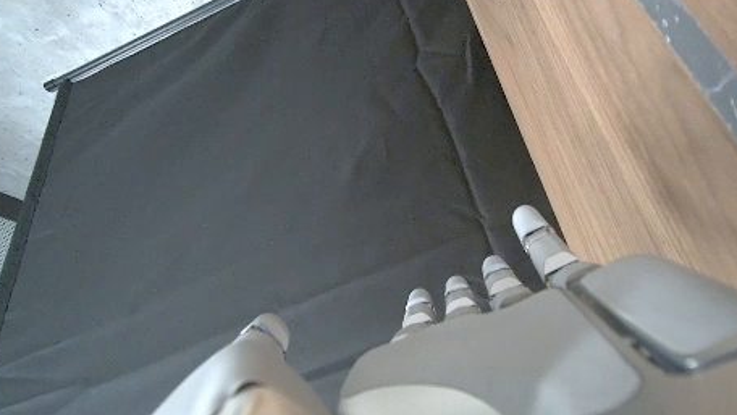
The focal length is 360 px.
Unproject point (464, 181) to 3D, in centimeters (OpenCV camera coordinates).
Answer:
(12.7, -3.1, 46.1)

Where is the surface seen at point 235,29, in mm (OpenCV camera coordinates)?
(-260, -324, 772)

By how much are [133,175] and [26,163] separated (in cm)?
83.4

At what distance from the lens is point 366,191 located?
498mm

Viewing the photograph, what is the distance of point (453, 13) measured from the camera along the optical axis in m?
0.592

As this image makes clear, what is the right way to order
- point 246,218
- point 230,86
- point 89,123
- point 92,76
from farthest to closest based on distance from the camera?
1. point 92,76
2. point 89,123
3. point 230,86
4. point 246,218

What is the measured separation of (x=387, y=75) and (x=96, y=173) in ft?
1.802

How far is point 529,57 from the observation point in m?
0.359

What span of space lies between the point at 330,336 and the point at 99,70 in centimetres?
81.2

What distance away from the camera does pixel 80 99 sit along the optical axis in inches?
33.19

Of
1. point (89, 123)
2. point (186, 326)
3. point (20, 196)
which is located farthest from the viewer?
point (20, 196)

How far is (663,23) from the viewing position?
0.554ft

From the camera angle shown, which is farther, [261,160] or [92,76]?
[92,76]

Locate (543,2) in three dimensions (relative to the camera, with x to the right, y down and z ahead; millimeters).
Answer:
(149, -159, 298)

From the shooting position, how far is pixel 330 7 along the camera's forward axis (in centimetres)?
70.4

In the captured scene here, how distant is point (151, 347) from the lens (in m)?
0.499

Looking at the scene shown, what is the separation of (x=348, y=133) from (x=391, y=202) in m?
0.134

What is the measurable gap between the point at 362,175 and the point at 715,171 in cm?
39.5

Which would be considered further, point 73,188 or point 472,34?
point 73,188

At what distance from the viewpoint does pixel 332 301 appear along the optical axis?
44.6 centimetres

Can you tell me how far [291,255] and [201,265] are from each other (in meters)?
0.140

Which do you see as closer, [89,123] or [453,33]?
[453,33]

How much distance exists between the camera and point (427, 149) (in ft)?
1.631
